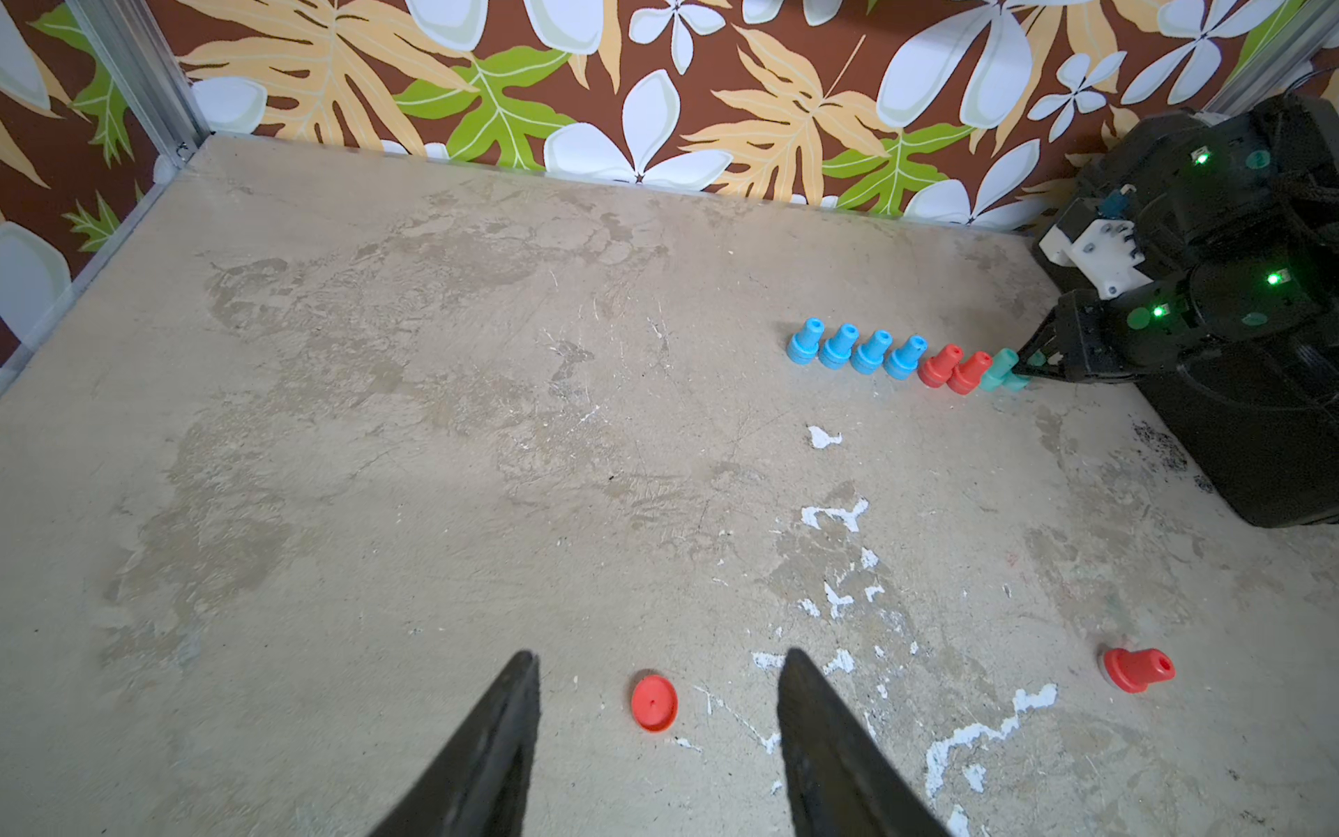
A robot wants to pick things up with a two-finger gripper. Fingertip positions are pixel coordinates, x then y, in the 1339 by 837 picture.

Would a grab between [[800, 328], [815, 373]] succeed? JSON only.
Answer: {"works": true}

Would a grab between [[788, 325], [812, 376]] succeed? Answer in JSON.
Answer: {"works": true}

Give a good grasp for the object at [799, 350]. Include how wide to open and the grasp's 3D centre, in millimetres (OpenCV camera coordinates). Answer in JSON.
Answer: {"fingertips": [[793, 329], [812, 372]], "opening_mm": 50, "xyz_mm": [130, -54, 442]}

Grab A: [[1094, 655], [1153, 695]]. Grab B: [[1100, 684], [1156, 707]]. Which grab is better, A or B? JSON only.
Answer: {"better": "A", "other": "slips"}

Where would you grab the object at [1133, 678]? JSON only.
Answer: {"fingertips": [[1103, 634], [1148, 709]]}

